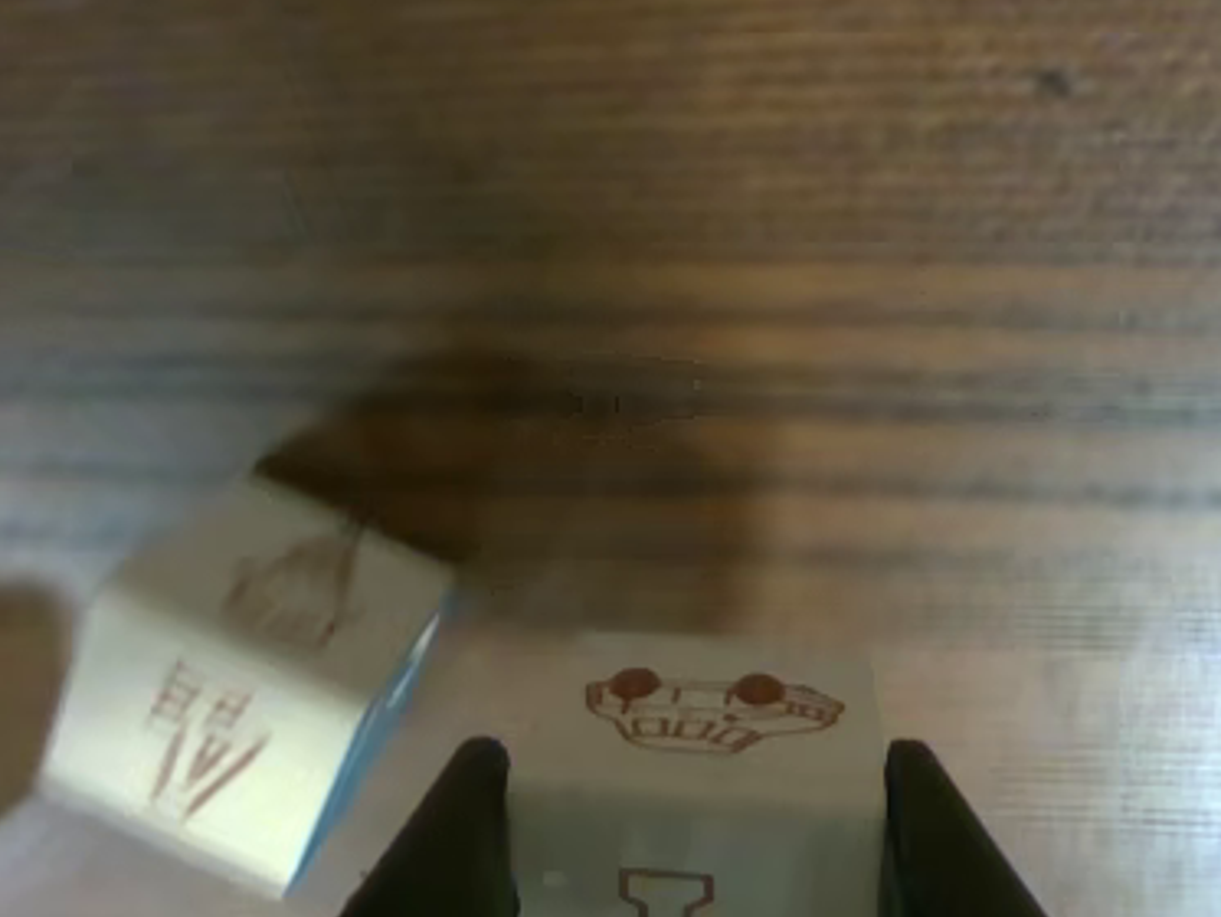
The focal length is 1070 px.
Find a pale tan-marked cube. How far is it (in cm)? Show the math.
Location: (695, 745)
Edges: (512, 818), (882, 818)
Span in the image = 882 - 512 = 370 px
Actual span: about 2.9 cm
Depth = focal length * actual span / span in the image = 1070 * 2.9 / 370 = 8.4 cm
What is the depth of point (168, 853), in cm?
15.8
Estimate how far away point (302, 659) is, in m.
0.114
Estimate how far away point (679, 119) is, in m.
0.114
